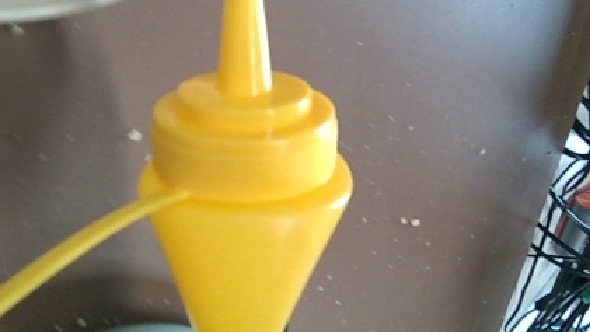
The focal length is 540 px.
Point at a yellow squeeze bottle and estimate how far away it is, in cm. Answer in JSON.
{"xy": [244, 135], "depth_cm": 10.2}
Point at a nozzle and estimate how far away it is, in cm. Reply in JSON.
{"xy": [244, 66], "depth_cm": 10.5}
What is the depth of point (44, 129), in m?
0.196
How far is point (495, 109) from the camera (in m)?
0.404
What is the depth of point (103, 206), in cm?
22.6
